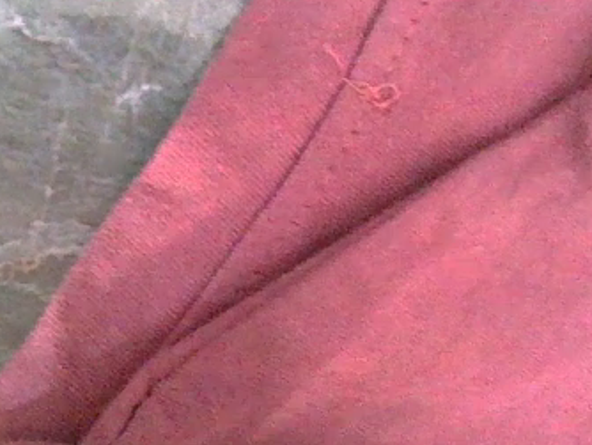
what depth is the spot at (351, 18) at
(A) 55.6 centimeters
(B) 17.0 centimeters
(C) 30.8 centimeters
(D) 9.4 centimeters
(D) 9.4 centimeters

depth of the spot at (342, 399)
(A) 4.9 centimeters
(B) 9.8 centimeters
(B) 9.8 centimeters

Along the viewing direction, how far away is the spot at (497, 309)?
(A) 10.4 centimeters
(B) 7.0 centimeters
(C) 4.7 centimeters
(A) 10.4 centimeters

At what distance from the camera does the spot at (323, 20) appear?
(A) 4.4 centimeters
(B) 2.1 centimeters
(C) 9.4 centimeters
(C) 9.4 centimeters

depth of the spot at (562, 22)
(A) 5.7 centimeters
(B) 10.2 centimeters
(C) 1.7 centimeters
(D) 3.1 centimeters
(B) 10.2 centimeters

